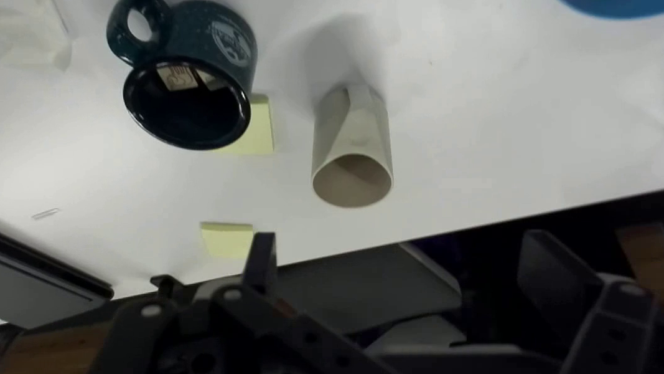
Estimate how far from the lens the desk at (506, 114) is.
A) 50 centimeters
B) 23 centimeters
A
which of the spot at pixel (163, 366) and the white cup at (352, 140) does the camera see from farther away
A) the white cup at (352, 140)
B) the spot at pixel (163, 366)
A
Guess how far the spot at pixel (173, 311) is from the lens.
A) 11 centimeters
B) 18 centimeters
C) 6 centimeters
A
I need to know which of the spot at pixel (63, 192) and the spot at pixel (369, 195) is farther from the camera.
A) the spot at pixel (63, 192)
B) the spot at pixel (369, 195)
A
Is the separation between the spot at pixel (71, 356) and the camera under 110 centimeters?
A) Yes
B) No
B
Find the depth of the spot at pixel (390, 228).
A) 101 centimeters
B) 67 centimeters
B
